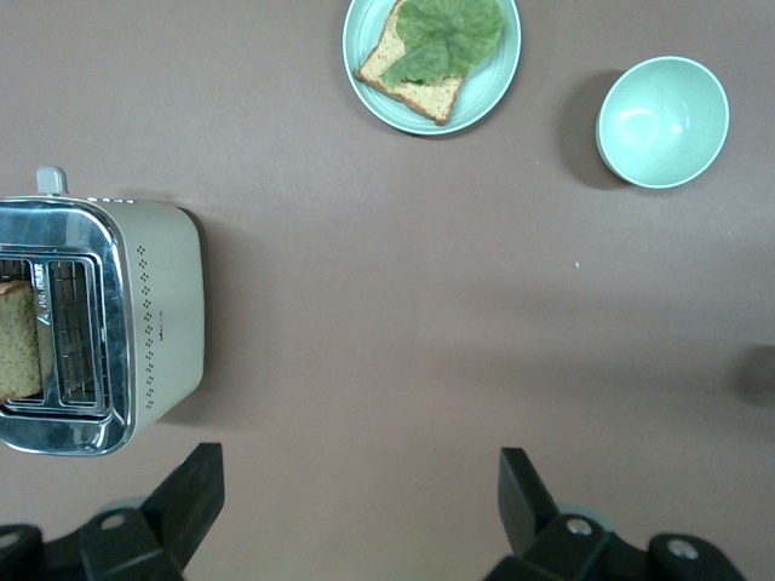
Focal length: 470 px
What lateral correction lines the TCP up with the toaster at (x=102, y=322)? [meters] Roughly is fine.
left: 0.26
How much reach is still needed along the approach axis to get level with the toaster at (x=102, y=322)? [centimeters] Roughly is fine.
27
